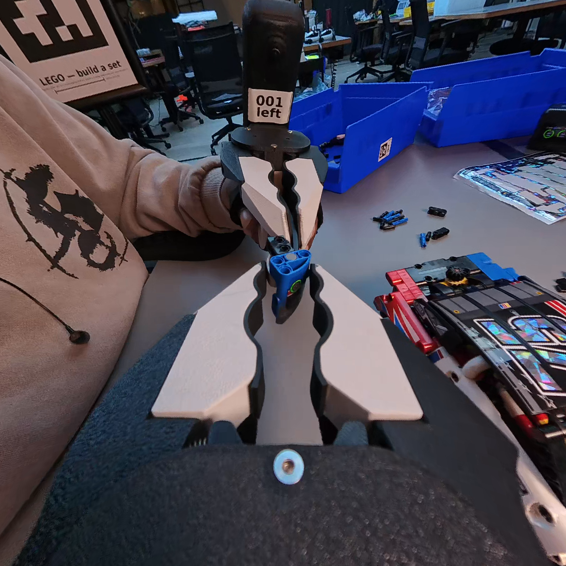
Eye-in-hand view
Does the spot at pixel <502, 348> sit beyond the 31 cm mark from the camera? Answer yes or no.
No
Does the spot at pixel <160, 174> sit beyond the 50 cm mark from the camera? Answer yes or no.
No
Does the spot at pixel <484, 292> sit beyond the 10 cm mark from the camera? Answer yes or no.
Yes
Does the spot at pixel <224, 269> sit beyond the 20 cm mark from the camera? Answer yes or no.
Yes
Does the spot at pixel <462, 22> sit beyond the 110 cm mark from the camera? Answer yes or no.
Yes
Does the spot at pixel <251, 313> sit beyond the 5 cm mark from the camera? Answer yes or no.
Yes
